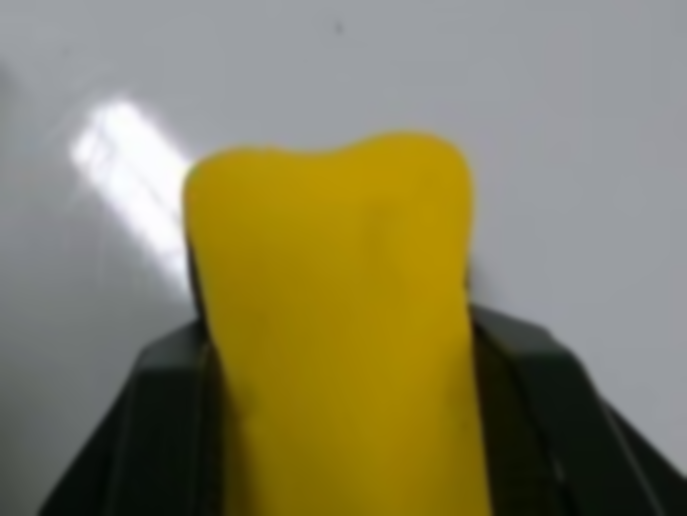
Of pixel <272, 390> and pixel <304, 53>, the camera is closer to pixel <272, 390>.
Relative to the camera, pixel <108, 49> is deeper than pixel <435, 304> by 36 mm.
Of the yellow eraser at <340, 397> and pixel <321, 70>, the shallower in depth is the yellow eraser at <340, 397>.
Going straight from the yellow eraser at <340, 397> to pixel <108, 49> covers 73 mm.
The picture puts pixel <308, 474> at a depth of 84 mm.
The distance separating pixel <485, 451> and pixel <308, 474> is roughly 18 mm.
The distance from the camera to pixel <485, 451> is 87 mm.
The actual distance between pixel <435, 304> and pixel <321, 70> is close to 51 mm.
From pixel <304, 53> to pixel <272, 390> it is 62 mm.
